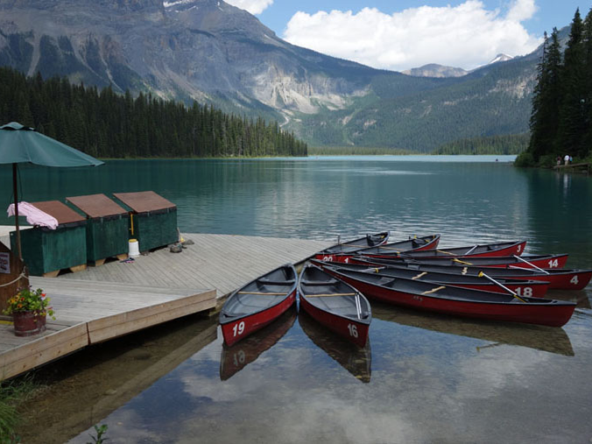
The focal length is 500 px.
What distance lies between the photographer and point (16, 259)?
8.96 metres

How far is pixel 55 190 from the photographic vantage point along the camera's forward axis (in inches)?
2318

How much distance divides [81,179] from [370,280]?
7137 centimetres

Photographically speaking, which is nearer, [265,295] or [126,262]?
[265,295]

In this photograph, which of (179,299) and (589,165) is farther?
(589,165)

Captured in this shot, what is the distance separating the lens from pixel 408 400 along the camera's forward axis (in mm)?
9108

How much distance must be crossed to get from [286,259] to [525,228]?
69.9 ft

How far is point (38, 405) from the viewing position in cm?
855

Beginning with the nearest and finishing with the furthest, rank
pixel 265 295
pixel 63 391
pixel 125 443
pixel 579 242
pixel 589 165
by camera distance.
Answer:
pixel 125 443 → pixel 63 391 → pixel 265 295 → pixel 579 242 → pixel 589 165

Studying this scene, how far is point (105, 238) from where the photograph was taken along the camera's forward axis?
53.1ft

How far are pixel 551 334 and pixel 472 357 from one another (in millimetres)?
3032

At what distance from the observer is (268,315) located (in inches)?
492

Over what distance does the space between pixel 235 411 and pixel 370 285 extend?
720cm

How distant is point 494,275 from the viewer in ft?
51.7

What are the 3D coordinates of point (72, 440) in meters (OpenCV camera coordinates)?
(-3.37, 3.28, 7.60)

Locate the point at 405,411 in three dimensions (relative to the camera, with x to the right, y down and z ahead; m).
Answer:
(1.89, 3.29, 8.71)

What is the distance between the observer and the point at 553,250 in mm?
25698

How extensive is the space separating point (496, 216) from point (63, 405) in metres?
36.2

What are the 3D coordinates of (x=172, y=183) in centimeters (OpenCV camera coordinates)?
(-1699, -532, 6953)

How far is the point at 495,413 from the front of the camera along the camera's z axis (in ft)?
28.2

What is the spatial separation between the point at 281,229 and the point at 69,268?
18318mm

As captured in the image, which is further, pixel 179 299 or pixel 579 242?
pixel 579 242

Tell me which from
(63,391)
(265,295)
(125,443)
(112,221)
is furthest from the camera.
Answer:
(112,221)
